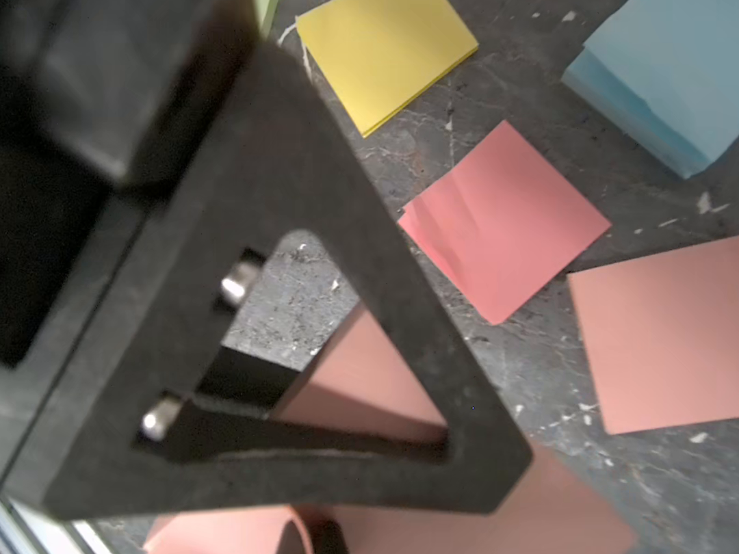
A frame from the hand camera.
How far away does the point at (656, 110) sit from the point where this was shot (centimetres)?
~23.1 cm

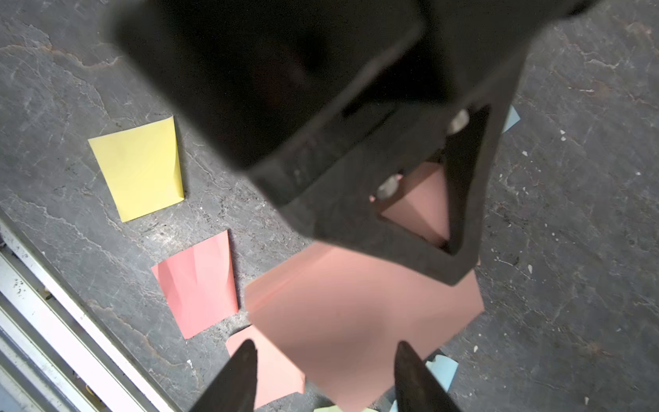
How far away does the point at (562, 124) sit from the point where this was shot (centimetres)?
~30.9 cm

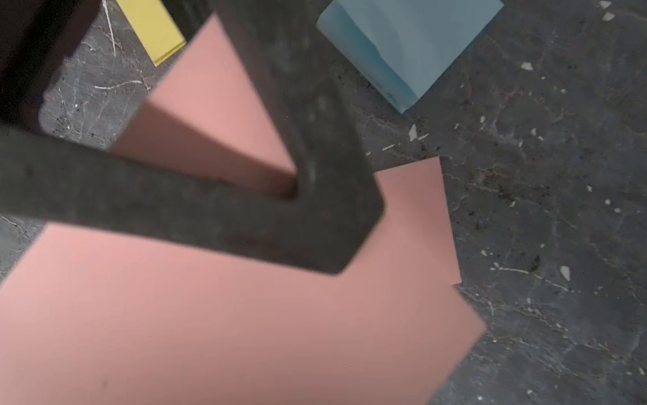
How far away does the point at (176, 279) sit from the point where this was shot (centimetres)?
~6.3 cm

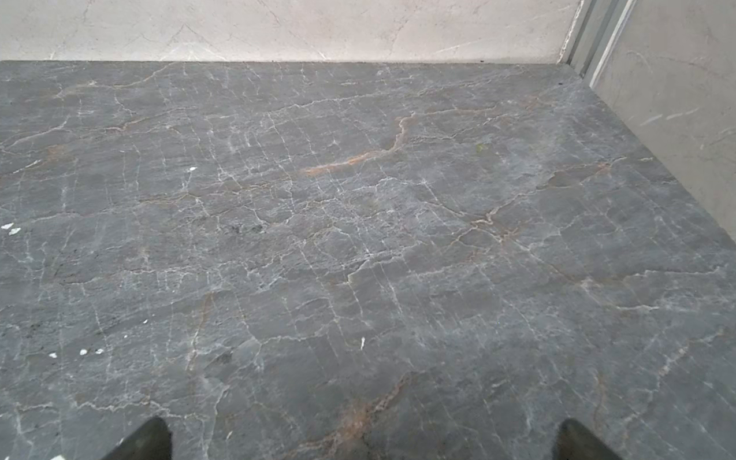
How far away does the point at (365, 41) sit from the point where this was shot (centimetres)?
~42.5 cm

